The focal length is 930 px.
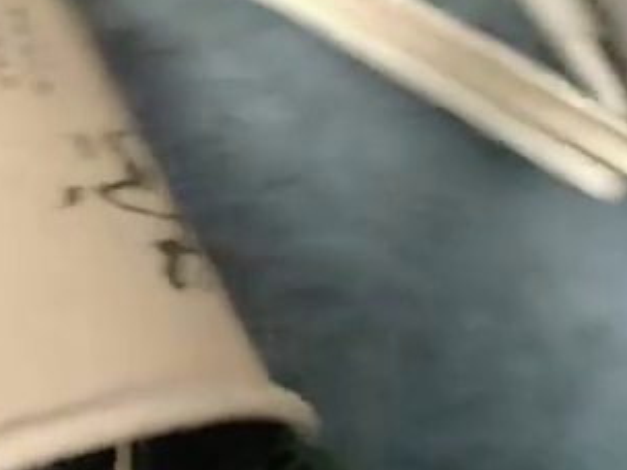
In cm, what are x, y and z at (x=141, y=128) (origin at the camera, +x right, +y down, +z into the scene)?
(-3.0, -1.9, 16.1)

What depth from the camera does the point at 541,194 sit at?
6.51 inches

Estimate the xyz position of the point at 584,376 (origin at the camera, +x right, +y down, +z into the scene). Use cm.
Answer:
(4.3, 2.3, 15.8)

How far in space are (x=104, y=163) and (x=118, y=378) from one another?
32 millimetres

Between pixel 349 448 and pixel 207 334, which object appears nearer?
pixel 207 334

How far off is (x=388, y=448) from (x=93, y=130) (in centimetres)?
7.3

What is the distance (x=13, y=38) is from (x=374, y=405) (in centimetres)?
8.1

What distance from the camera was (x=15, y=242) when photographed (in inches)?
3.62

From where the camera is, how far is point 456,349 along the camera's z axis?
0.16 m

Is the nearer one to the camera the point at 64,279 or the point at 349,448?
the point at 64,279

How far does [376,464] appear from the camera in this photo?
0.15 m

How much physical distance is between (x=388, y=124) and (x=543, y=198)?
29 mm

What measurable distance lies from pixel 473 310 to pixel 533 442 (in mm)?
22

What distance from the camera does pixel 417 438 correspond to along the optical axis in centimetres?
15.2

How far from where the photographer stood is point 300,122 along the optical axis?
0.17 m

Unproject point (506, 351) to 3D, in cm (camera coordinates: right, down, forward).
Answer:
(3.1, 1.9, 15.7)

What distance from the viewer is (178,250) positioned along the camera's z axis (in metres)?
0.10

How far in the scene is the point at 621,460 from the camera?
6.09 inches

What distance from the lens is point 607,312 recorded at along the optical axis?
0.528 ft

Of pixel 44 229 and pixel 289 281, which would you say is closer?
pixel 44 229

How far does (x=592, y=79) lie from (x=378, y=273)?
5.0cm
